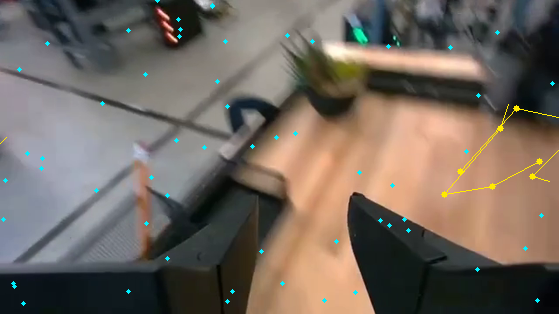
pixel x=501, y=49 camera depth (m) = 0.49
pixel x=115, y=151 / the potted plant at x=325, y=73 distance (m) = 1.87
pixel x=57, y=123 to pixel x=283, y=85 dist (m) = 1.83
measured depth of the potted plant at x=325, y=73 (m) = 0.45
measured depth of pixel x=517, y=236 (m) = 0.30
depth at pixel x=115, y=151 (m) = 1.89
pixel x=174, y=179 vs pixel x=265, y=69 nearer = pixel x=174, y=179
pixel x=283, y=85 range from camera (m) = 2.25
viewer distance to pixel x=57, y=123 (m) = 2.25
